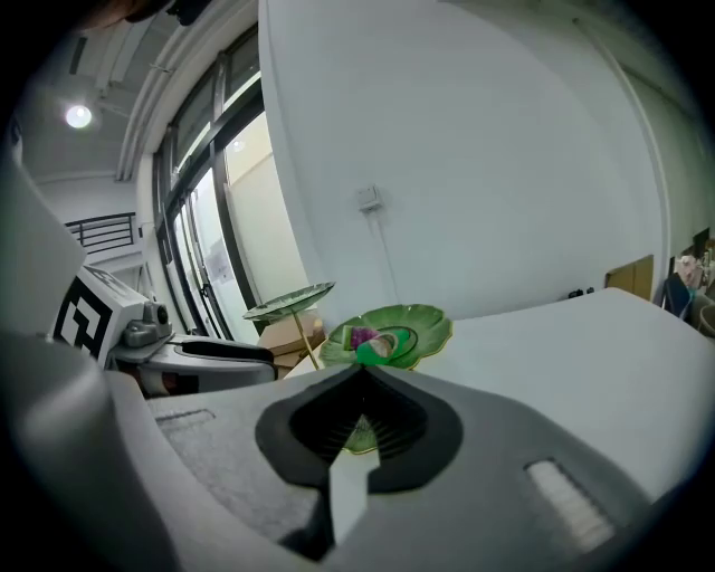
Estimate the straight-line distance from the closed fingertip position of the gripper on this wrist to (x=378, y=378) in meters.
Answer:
0.027

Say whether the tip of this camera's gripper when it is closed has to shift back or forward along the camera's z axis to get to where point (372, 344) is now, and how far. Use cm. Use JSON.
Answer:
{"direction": "forward", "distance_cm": 8.0}

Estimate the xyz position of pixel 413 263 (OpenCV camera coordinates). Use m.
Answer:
(0.202, -0.076, 0.623)

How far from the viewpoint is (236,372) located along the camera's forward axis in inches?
4.00

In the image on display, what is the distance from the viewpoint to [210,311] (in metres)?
1.655

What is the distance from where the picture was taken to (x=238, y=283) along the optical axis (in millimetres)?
1298

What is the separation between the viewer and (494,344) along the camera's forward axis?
1.159 feet

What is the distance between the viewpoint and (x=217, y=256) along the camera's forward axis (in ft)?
4.627

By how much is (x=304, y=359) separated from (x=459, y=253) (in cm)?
68.7

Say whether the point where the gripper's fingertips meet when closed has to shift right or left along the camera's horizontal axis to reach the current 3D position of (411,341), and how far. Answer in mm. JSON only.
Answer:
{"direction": "right", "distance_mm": 84}

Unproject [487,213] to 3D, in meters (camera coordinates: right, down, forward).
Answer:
(0.450, -0.246, 0.492)

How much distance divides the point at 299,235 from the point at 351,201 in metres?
0.267

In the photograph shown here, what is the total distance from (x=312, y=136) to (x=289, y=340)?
2.901ft

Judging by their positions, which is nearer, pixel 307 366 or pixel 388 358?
pixel 388 358

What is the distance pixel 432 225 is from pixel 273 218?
3.619 feet

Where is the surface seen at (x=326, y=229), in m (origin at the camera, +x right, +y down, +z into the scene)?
(-0.143, -0.226, 0.687)

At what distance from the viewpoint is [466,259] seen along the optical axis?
557 millimetres

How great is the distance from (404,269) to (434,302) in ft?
0.569

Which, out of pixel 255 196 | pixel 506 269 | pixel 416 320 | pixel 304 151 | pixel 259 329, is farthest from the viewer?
pixel 259 329

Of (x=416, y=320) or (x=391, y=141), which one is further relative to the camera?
(x=391, y=141)

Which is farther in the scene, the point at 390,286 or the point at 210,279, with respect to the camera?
the point at 210,279

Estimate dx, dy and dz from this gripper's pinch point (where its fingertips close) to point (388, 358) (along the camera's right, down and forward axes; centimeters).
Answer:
(3.9, 3.4, 8.0)

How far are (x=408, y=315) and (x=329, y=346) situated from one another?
0.153 metres

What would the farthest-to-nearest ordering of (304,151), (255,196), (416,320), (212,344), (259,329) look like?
(259,329) > (255,196) > (304,151) > (416,320) > (212,344)

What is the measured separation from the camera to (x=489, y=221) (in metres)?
0.497

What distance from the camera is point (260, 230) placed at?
1.199 m

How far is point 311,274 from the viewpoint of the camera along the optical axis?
74.1cm
